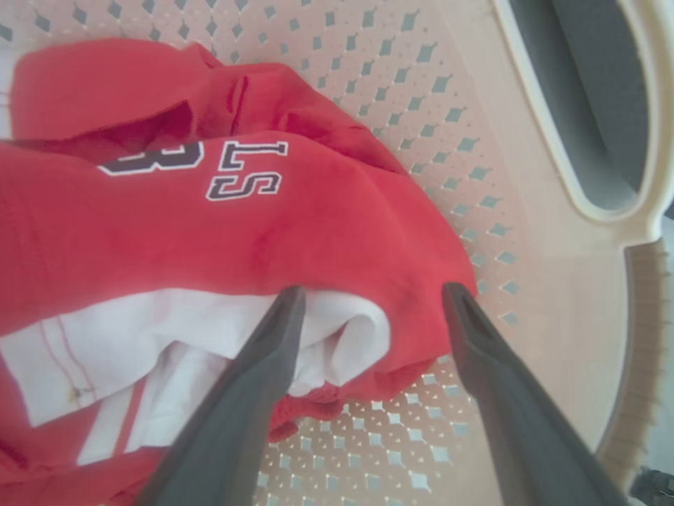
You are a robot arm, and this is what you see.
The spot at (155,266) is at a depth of 13.8cm.
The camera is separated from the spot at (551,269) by 12.9cm.
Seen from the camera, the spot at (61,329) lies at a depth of 12.9cm.
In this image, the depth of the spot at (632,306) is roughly 10.3cm.
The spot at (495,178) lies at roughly 13.7cm from the camera.
